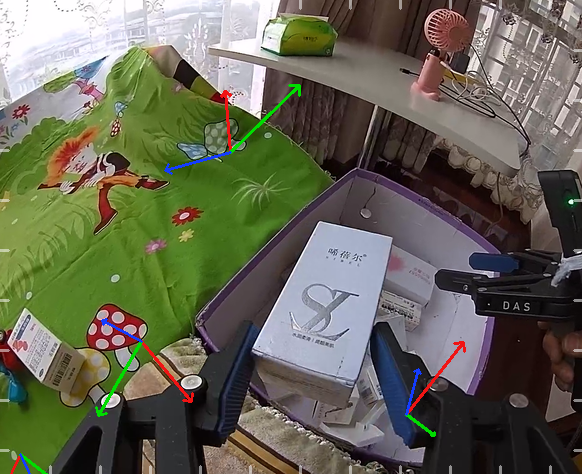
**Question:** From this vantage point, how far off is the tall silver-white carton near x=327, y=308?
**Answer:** 0.111 m

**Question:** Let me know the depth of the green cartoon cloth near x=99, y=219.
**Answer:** 0.299 m

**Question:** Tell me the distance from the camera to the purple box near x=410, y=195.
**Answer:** 0.373 m

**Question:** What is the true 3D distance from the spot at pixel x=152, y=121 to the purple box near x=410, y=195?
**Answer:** 0.399 m

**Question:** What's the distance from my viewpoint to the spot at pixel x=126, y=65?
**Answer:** 0.403 m

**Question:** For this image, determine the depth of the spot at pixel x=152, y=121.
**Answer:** 0.379 m

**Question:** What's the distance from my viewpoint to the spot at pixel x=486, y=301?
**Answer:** 0.163 m

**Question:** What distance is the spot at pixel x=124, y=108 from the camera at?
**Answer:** 0.373 m

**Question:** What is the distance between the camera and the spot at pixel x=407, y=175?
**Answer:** 1.572 m

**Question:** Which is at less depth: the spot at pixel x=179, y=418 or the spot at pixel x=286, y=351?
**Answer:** the spot at pixel x=179, y=418

